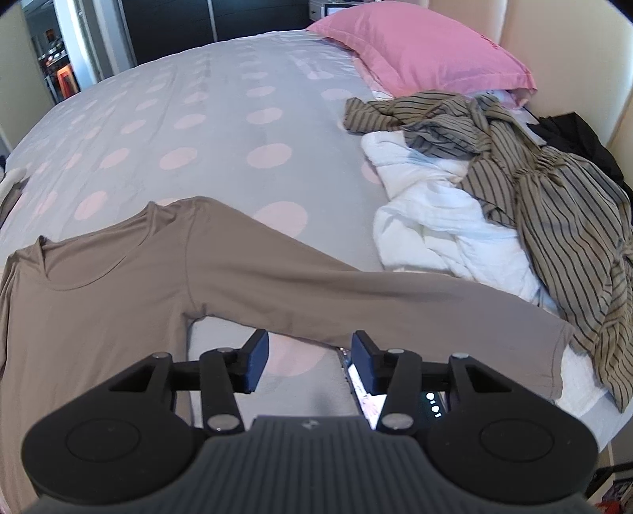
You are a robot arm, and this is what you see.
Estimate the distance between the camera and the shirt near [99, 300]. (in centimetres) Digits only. 29.9
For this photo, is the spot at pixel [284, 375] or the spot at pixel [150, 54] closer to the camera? spot at pixel [284, 375]
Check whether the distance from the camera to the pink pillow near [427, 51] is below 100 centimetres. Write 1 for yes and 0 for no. 1
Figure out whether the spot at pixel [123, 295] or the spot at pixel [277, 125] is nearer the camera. spot at pixel [123, 295]
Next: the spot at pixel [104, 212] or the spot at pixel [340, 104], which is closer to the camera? spot at pixel [104, 212]
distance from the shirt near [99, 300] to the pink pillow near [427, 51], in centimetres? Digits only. 83.2
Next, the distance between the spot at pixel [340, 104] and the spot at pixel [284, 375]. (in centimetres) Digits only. 54.3
